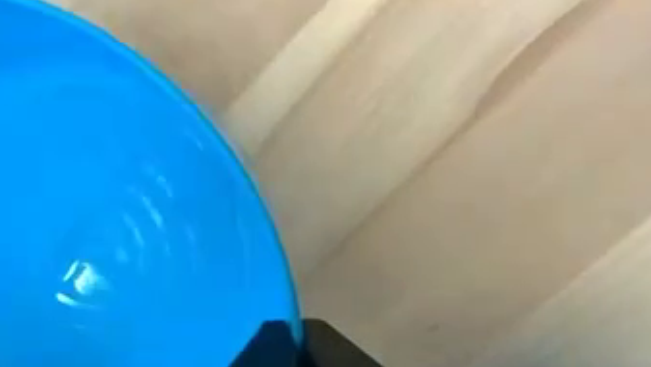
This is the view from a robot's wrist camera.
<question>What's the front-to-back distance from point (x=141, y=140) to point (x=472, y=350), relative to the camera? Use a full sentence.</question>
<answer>The depth gap between point (x=141, y=140) and the farther point (x=472, y=350) is 1.6 inches.</answer>
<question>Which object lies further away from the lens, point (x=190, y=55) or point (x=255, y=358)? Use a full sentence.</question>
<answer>Of point (x=190, y=55) and point (x=255, y=358), the one sitting further away is point (x=190, y=55).</answer>
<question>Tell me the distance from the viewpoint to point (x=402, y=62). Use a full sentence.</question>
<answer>Point (x=402, y=62) sits 6.9 inches from the camera.</answer>
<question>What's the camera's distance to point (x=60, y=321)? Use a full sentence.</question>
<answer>The scene depth at point (x=60, y=321) is 5.8 inches.</answer>
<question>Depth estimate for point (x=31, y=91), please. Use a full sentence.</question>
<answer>Measured from the camera, point (x=31, y=91) is 5.3 inches away.</answer>
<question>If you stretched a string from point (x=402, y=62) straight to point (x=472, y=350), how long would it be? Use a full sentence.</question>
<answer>Point (x=402, y=62) and point (x=472, y=350) are 3.3 inches apart.</answer>
